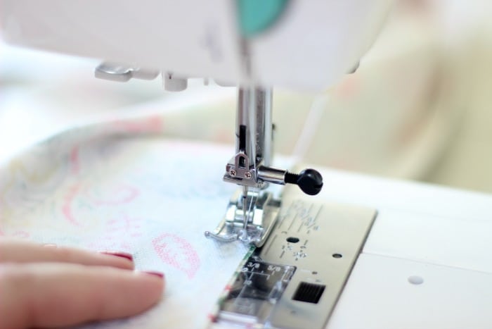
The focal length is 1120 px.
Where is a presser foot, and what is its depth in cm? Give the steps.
Position in the image: (253, 216)
Edges: (209, 238), (277, 199)
Apparent span = √((277 - 209)² + (238 - 199)²) = 78 px
True span ≈ 2.6 cm
Distance = focal length × true span / apparent span = 1120 × 2.6 / 78 = 37.3 cm
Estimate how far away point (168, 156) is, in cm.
44.5
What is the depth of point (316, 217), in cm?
38.6
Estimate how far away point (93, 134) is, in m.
0.444
